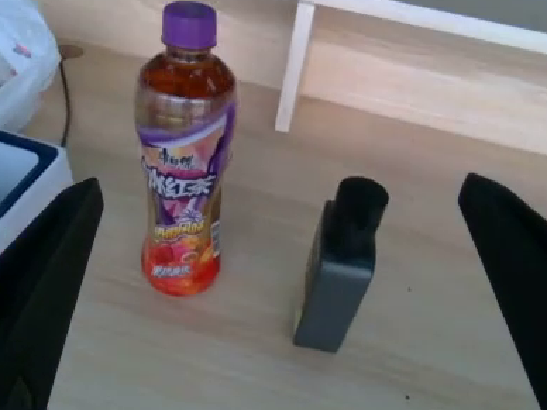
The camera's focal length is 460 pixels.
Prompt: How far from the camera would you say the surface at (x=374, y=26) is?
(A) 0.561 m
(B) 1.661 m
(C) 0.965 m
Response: (A) 0.561 m

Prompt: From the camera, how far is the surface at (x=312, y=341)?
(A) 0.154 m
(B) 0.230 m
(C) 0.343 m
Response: (C) 0.343 m

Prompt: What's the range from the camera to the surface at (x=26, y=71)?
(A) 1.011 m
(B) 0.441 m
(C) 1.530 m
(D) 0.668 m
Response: (B) 0.441 m

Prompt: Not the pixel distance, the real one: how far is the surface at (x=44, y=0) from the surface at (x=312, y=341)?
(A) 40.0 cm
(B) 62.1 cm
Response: (B) 62.1 cm

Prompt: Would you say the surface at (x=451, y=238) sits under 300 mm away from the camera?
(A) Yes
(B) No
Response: (B) No

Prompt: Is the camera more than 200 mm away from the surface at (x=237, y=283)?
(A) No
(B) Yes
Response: (B) Yes

